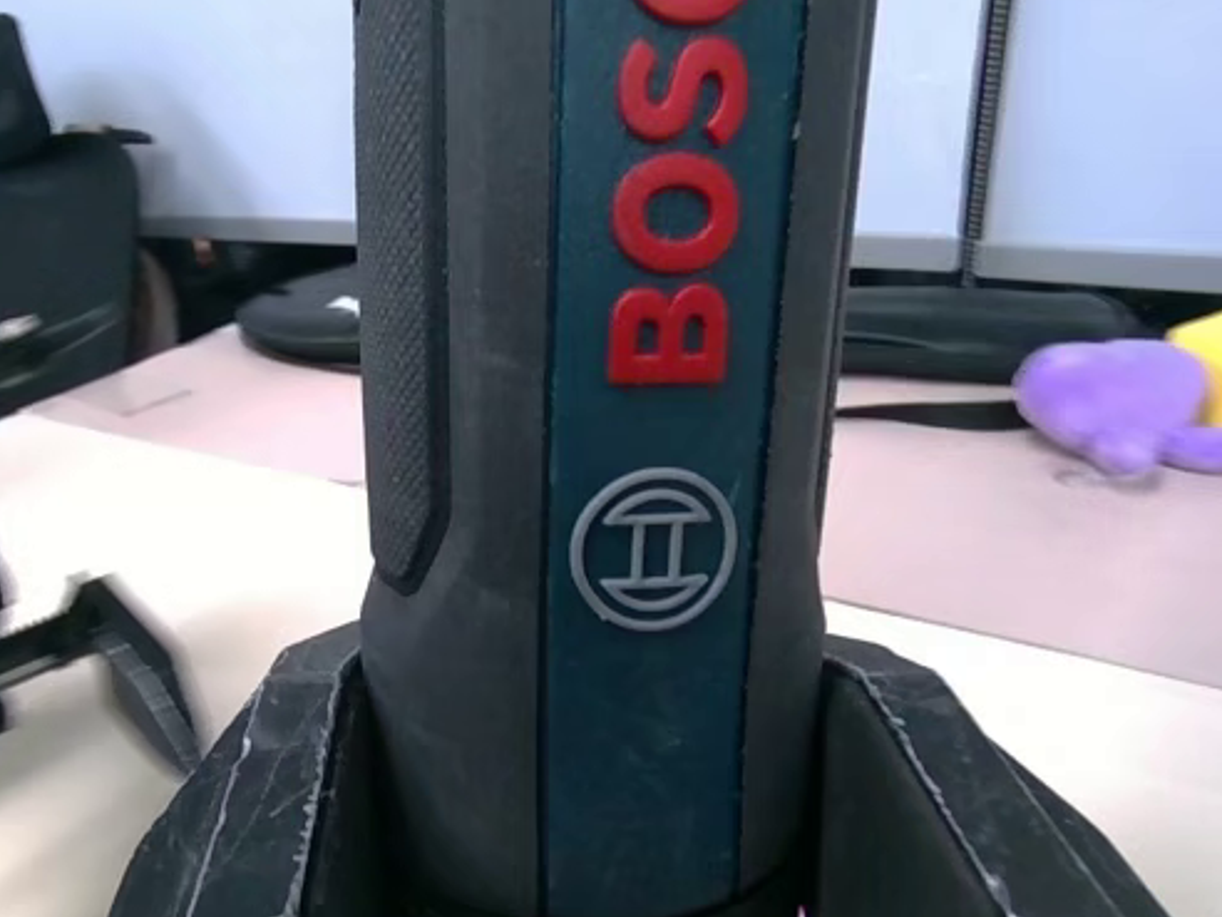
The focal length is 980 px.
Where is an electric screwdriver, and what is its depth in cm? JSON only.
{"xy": [604, 142], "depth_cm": 5.9}
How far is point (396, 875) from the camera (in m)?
0.078
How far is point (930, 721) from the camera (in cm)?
6.9
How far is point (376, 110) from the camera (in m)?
0.065
